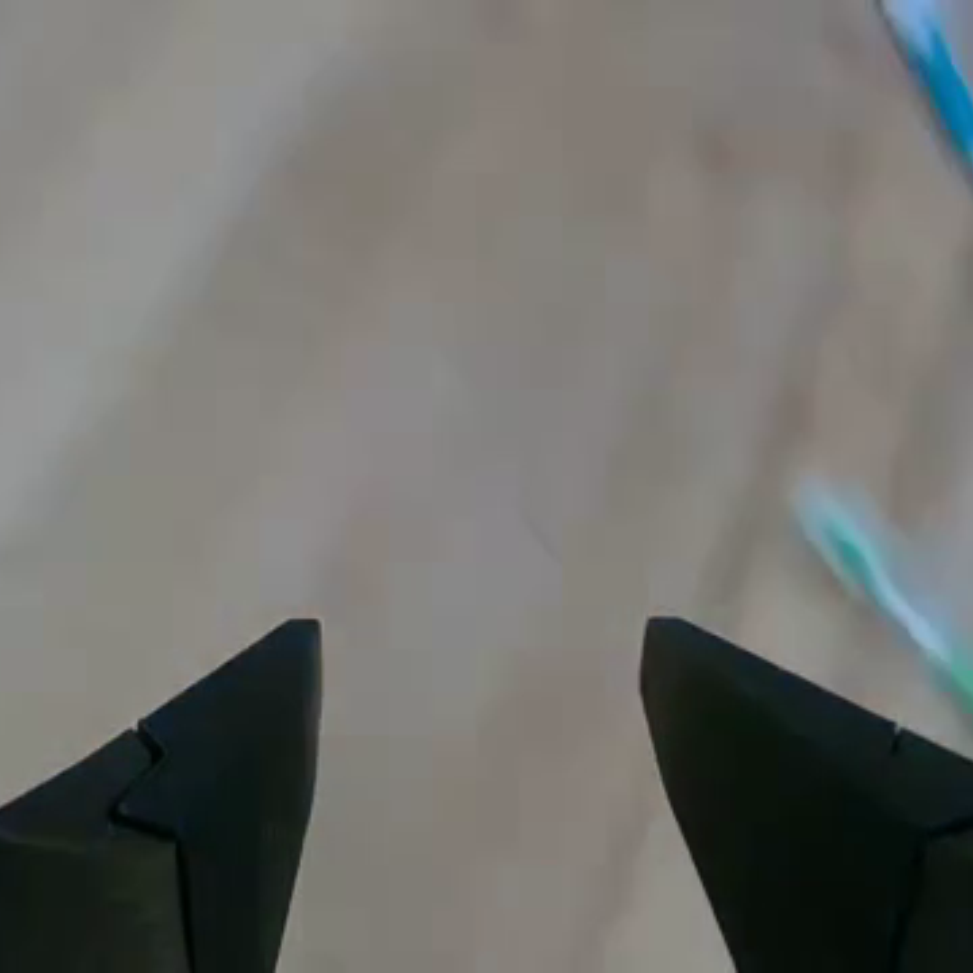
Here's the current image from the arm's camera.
Query: From the tips of the fingers, how far is it to the green-bristled toothbrush at pixel (855,541)?
1. 25.4 in
2. 15.2 in
3. 9.0 in
4. 42.7 in
Result: 3.
